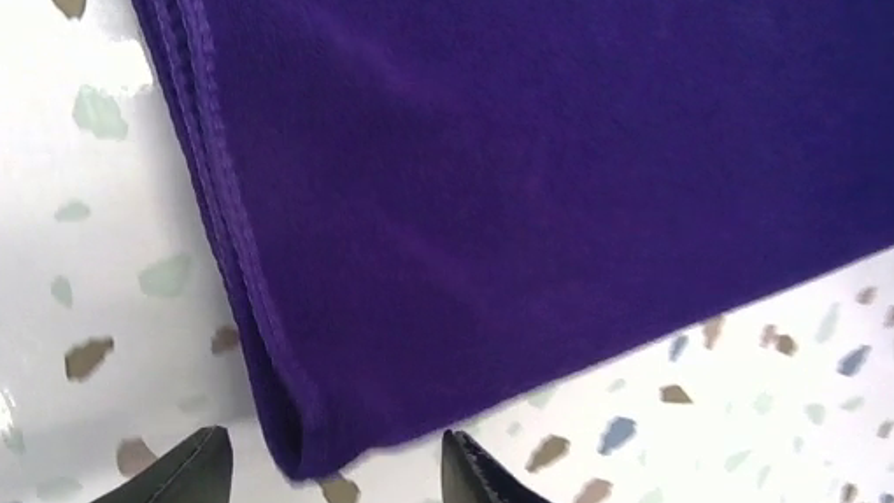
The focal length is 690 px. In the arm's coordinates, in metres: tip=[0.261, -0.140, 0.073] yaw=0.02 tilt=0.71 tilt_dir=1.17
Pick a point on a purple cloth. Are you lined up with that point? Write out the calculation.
Purple cloth: pixel (502, 142)
Spot straight below the gripper: (284, 385)
Gap right in the picture ≈ 0.070 m
Gap up in the picture ≈ 0.068 m
Picture right, in the arm's axes = (cos(yaw), sin(yaw)) = (cos(0.02), sin(0.02)) = (1.000, 0.020)
Picture up, in the arm's axes = (-sin(yaw), cos(yaw)) = (-0.020, 1.000)
Move = gap right * picture right + gap up * picture up = 0.070 * (1.000, 0.020) + 0.068 * (-0.020, 1.000) = (0.069, 0.069) m
New position = tip + move = (0.261, -0.140) + (0.069, 0.069) = (0.330, -0.071) m
Length of the move = sqrt(0.069^2 + 0.069^2) = 0.098 m
Lined up (within 0.02 m)? 0.098 >= 0.02, so no
